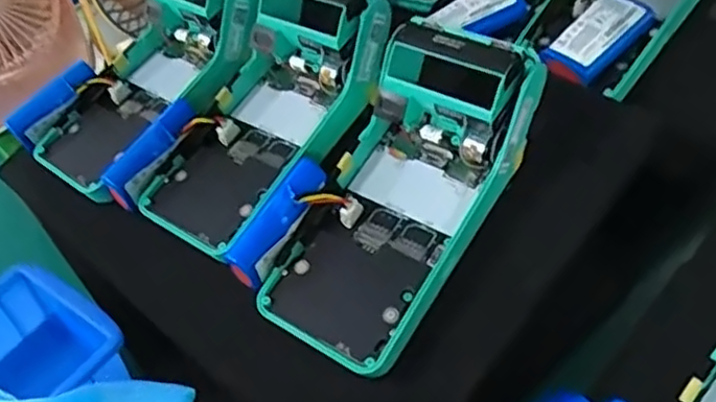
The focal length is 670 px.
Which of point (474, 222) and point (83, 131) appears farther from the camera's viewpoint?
point (83, 131)

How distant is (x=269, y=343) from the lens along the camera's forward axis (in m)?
0.361

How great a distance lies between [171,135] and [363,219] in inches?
4.92

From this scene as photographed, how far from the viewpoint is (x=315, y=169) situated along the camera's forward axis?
0.359 metres

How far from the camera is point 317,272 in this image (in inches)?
13.36

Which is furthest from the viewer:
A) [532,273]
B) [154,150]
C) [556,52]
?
[556,52]

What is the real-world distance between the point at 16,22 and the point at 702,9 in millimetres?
512

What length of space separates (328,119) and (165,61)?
152 mm

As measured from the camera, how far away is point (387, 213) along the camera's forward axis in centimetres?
35.2

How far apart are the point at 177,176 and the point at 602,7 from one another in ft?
0.945

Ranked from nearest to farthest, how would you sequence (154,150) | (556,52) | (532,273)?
(532,273), (154,150), (556,52)

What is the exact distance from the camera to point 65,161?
1.392ft

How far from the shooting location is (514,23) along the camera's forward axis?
465 mm

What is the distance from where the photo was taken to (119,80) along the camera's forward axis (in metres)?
0.443

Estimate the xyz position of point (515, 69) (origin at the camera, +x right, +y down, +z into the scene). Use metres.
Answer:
(0.074, -0.062, 0.318)

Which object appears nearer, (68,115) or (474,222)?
(474,222)

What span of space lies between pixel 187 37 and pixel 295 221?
0.184 metres

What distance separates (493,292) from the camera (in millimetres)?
334

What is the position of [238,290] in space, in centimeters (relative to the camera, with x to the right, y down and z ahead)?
(-6.7, 5.0, 37.0)

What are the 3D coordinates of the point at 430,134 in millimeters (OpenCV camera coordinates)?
(37, -35, 349)

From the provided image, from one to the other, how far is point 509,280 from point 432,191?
5.9cm

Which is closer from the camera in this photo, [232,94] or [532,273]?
[532,273]

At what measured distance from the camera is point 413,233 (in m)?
0.341
